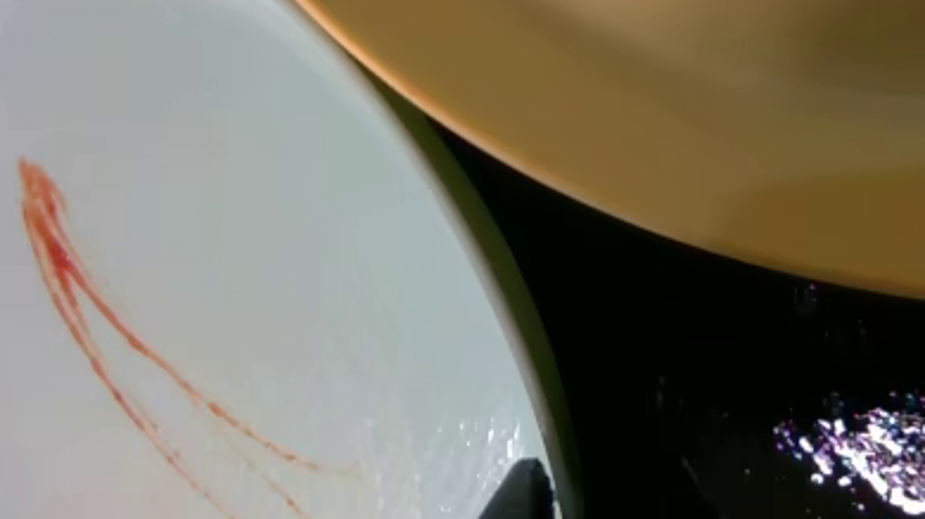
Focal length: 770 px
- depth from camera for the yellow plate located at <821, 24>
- 0.078 meters
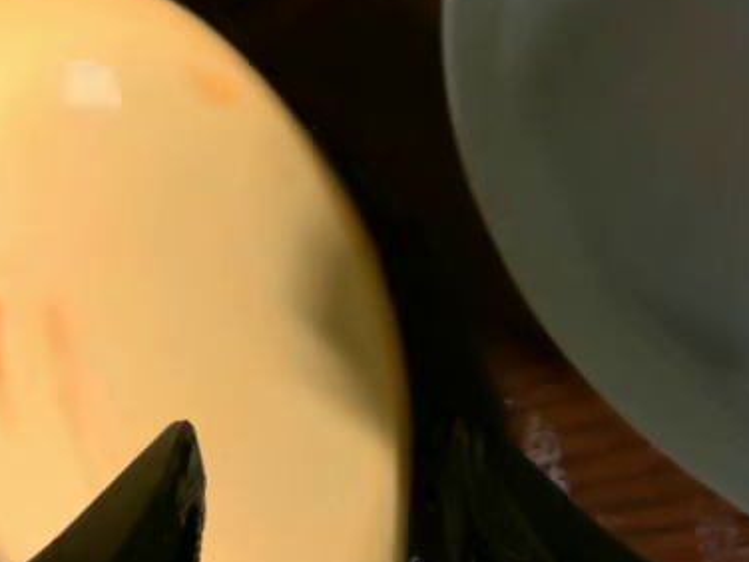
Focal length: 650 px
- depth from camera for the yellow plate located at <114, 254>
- 0.166 meters
